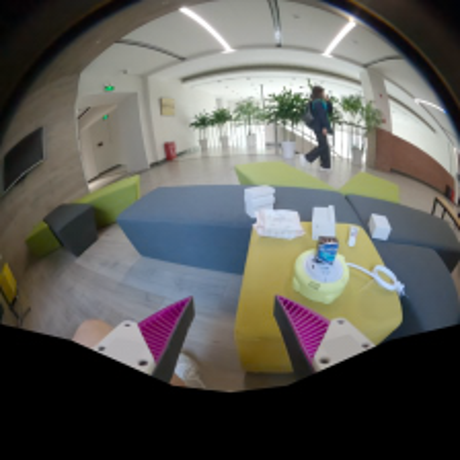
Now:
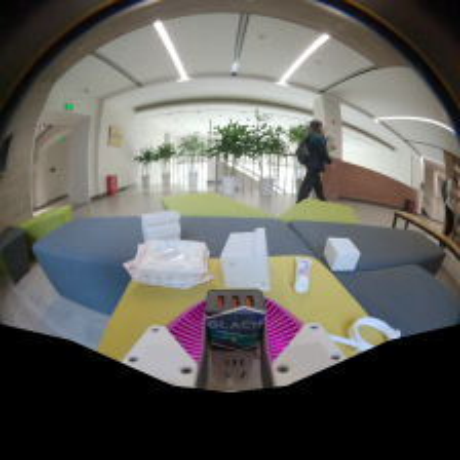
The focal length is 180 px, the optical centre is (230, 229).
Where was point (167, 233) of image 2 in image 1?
[264, 203]
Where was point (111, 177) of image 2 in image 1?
[169, 144]
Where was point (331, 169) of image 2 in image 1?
[383, 141]
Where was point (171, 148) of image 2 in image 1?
[226, 113]
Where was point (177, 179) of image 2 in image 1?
[235, 142]
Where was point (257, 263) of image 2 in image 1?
[330, 227]
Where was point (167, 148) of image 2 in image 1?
[222, 113]
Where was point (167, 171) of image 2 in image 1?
[224, 134]
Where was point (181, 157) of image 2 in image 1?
[238, 120]
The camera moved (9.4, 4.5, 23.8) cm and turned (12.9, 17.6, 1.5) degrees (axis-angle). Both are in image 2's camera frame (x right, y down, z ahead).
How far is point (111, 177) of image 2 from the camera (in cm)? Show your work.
Match in image 1: (169, 144)
Lens distortion: too large to triangulate
Depth ≈ 413.7 cm
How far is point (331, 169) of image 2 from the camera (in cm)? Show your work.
Match in image 1: (383, 141)
Lens distortion: too large to triangulate
Depth ≈ 404.5 cm
